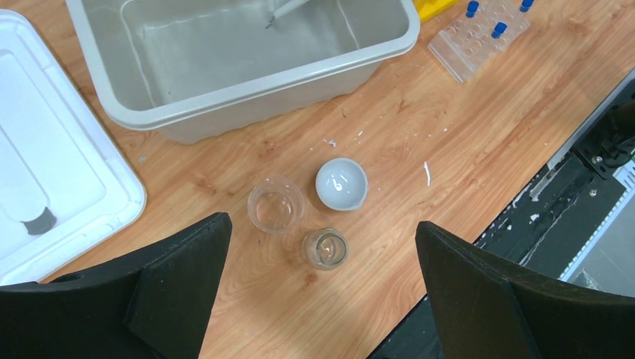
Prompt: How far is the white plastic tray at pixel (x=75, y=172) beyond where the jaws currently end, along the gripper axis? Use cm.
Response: 15.6 centimeters.

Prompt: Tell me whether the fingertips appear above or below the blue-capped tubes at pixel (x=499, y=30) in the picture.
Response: Below.

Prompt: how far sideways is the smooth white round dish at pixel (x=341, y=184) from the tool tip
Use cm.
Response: Right: 2.0 centimeters.

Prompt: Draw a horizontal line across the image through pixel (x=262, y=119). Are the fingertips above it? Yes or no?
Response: No.

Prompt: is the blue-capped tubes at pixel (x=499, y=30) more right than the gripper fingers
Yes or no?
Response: Yes.

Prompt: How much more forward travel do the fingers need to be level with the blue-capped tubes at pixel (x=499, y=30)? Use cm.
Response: 33.4 centimeters.

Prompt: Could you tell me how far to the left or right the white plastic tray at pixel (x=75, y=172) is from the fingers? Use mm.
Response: Left: 285 millimeters.

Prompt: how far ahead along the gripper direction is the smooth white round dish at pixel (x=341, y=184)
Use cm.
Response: 17.3 centimeters.

